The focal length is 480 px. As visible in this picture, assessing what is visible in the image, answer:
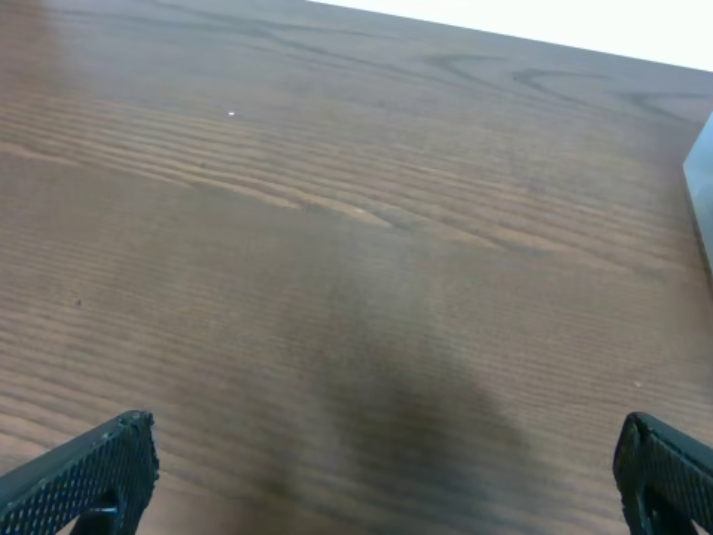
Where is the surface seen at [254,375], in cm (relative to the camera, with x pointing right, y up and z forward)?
(-5.0, -5.3, 24.1)

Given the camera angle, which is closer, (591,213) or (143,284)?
(143,284)

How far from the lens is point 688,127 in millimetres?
432

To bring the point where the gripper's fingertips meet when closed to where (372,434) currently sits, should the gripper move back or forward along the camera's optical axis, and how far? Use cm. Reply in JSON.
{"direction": "forward", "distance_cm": 13.0}

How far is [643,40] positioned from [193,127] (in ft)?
1.591

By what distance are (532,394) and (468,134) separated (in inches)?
9.25

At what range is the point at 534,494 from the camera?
0.690 ft

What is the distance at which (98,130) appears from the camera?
0.367m

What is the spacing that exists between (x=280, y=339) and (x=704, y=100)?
0.496 m

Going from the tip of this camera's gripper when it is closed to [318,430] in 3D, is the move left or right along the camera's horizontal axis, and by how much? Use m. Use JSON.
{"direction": "left", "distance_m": 0.021}

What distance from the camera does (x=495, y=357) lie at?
25.6 centimetres

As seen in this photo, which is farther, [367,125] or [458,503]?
[367,125]

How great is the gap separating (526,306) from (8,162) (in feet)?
1.162

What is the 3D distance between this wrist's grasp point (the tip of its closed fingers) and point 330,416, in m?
0.140

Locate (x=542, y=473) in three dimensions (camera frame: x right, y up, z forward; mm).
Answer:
(86, -95, 216)

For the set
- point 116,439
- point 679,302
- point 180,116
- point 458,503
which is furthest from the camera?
point 180,116

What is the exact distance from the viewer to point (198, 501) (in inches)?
7.94

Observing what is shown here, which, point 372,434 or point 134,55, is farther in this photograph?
point 134,55

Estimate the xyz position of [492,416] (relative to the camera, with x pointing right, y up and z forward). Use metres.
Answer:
(0.067, -0.073, 0.233)

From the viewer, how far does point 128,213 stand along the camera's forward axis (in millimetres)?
312

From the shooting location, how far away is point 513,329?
0.269m

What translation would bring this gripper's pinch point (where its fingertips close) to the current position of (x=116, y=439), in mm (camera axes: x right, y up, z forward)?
(-46, 3, -8)

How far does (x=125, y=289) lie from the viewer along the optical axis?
271 mm

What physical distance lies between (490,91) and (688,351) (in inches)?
11.47

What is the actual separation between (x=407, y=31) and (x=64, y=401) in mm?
477

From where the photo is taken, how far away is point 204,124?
1.257 feet

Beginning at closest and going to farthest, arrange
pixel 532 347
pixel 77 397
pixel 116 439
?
pixel 116 439 < pixel 77 397 < pixel 532 347
